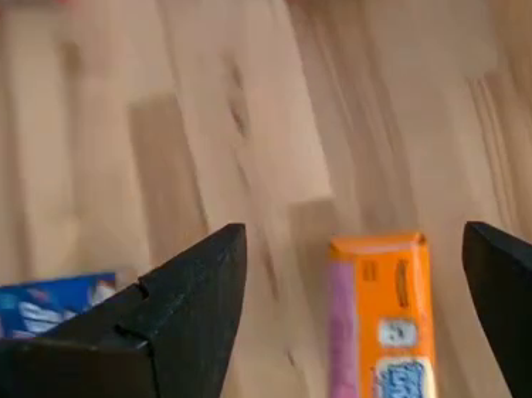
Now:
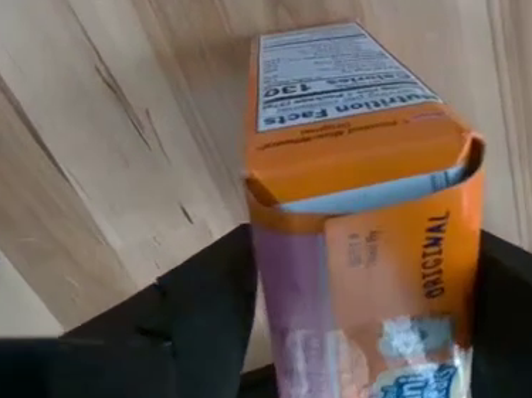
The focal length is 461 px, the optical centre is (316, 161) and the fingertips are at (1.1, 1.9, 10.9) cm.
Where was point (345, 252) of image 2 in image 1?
[361, 272]
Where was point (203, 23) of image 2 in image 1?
[325, 229]
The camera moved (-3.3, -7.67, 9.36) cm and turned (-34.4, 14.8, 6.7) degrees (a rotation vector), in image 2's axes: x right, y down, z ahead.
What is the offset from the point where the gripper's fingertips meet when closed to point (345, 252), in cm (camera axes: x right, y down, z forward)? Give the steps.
Same point in image 1: (361, 272)
Lens distortion: small
Corrected for the turn = (361, 272) rotated by (34.4, -14.8, -6.7) degrees = (233, -15)
Disparity in y = -15 - 252 = -267 px
Pixels from centre = -15 - 161 = -176 px
Depth = (focal length · move down - pixels from centre · move ahead) / disparity = (461 · (-7.67) - (-176) · 9.36) / (-267) = (-3535.87 - (-1647.36)) / (-267) = -1888.51 / (-267) = 7.1 cm
Right of the camera = (x - centre x) · depth / focal length = (345 - 316) · 7.1 / 461 = 0.4 cm
Down from the camera = (y - centre y) · depth / focal length = (252 - 161) · 7.1 / 461 = 1.4 cm
From the fingertips = (right, down, depth) - fingertips = (0.4, 1.4, 7.1) - (1.1, 1.9, 10.9) = (-0.7, -0.5, -3.8) cm
Would the fingertips close on that exact spot? maybe
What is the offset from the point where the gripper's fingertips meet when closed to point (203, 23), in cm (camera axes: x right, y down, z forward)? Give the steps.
Same point in image 1: (325, 229)
Lens distortion: small
Corrected for the turn = (325, 229) rotated by (34.4, -14.8, -6.7) degrees = (185, -61)
Disparity in y = -61 - 23 = -84 px
Pixels from centre = -61 - 161 = -222 px
Depth = (focal length · move down - pixels from centre · move ahead) / disparity = (461 · (-7.67) - (-222) · 9.36) / (-84) = (-3535.87 - (-2077.92)) / (-84) = -1457.95 / (-84) = 17.4 cm
Right of the camera = (x - centre x) · depth / focal length = (203 - 316) · 17.4 / 461 = -4.3 cm
Down from the camera = (y - centre y) · depth / focal length = (23 - 161) · 17.4 / 461 = -5.2 cm
From the fingertips = (right, down, depth) - fingertips = (-4.3, -5.2, 17.4) - (1.1, 1.9, 10.9) = (-5.4, -7.1, 6.5) cm
Would the fingertips close on that exact spot? no
